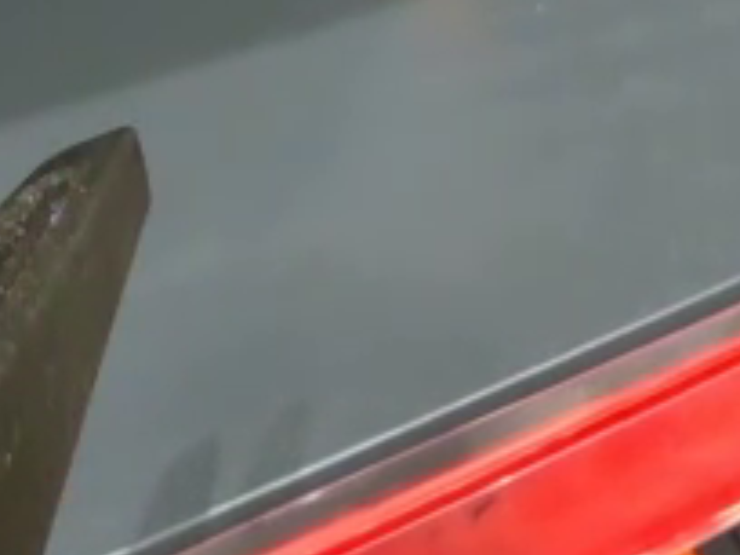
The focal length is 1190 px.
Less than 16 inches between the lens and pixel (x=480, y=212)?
yes
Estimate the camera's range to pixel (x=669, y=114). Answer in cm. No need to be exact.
28 centimeters
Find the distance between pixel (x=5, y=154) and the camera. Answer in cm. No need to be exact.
29 centimeters
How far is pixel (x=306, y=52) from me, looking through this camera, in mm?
302 millimeters
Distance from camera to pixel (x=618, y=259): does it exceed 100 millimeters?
yes
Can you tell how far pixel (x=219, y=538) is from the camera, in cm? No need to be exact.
21 centimeters
